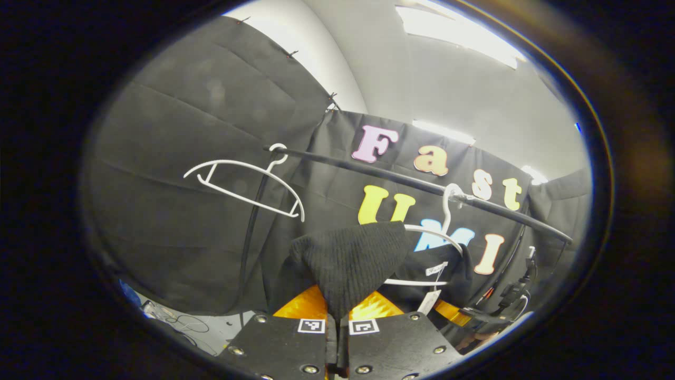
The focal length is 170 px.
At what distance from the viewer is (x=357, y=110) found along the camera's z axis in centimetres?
243.3

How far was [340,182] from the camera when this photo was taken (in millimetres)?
1133

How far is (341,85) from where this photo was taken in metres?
1.78

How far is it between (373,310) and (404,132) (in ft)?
4.28

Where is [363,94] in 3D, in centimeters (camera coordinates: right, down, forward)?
(45.6, -197.0, 249.5)

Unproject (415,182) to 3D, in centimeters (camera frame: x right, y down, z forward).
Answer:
(13.9, -2.0, 27.6)

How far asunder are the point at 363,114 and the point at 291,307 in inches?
58.03

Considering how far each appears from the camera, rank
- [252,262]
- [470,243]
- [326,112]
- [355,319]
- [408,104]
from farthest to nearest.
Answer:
[408,104] → [326,112] → [252,262] → [470,243] → [355,319]

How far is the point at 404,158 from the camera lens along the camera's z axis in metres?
1.08

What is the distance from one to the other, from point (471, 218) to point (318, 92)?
158.3cm

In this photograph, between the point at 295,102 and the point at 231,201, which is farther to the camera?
the point at 295,102

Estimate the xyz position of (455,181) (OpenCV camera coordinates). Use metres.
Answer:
(0.774, -0.084, 0.902)

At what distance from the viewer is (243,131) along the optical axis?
0.80 metres

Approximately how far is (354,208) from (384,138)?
0.62 m

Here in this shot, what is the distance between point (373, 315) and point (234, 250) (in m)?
1.13

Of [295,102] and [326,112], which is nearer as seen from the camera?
[295,102]

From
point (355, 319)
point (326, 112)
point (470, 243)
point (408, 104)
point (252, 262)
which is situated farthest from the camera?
point (408, 104)

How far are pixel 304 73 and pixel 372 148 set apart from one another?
89.1cm

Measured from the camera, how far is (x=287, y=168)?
1140 millimetres

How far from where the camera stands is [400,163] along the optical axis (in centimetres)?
107.6

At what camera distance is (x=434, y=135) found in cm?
104.0

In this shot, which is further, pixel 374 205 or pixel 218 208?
pixel 374 205

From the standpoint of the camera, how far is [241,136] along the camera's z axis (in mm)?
797
